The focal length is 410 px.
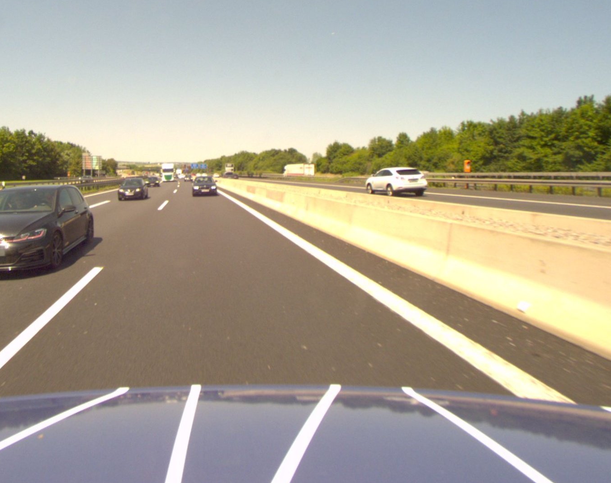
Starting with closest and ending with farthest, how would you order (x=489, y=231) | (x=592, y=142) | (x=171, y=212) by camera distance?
(x=489, y=231) → (x=171, y=212) → (x=592, y=142)

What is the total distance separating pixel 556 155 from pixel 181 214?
67047 millimetres

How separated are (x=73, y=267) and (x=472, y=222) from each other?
8193 millimetres

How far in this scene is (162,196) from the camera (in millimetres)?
29381

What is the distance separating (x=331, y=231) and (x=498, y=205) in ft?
40.5

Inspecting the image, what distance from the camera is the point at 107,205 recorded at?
21107 millimetres

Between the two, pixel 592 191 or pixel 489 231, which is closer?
pixel 489 231

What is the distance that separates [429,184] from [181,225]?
1413cm

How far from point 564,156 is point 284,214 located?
65.5 m

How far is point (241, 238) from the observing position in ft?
34.5

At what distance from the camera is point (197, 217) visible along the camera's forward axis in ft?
50.7

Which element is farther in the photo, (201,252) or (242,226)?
(242,226)

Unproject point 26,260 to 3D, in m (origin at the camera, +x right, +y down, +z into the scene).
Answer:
(-4.23, 0.36, 5.51)

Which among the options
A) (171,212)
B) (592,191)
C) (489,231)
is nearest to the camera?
(489,231)

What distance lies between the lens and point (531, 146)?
7401 centimetres

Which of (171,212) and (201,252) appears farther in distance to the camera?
(171,212)

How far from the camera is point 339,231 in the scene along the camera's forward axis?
10167mm

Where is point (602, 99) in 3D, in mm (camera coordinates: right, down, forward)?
(38721, -20098, 67143)

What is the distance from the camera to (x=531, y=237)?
7.76 metres

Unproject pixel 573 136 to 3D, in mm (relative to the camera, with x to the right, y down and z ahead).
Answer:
(36032, -15572, 69048)

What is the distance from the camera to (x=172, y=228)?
1223 cm

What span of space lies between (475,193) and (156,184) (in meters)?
38.3

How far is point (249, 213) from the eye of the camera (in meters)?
16.5
